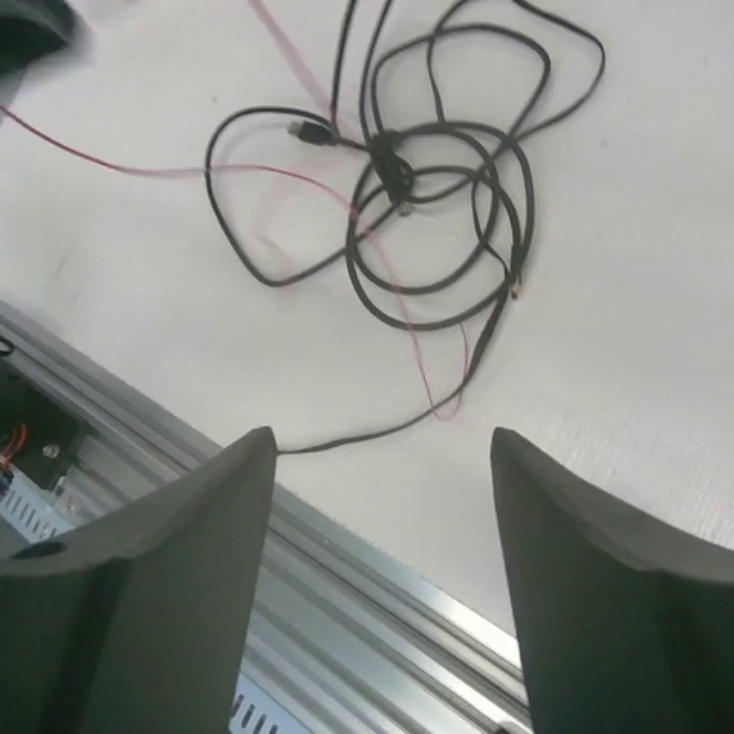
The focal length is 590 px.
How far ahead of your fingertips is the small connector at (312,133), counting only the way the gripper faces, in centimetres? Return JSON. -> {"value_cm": 39.4}
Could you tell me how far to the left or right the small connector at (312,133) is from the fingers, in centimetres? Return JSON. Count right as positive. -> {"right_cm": -6.0}
